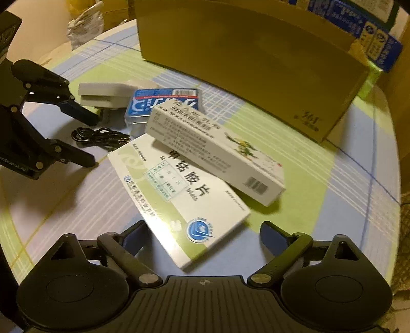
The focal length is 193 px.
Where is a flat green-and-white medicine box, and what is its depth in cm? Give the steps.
Location: (179, 202)
Endpoints: (141, 215), (201, 169)
Apparent size = √((201 − 141)² + (215 − 169)²) = 76 px
Real size ≈ 6.1 cm
Depth = focal length × real size / apparent size = 193 × 6.1 / 76 = 15.5 cm
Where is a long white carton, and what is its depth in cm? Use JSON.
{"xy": [218, 156], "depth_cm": 14.8}
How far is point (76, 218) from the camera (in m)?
0.15
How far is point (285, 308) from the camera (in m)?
0.04
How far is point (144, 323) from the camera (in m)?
0.04
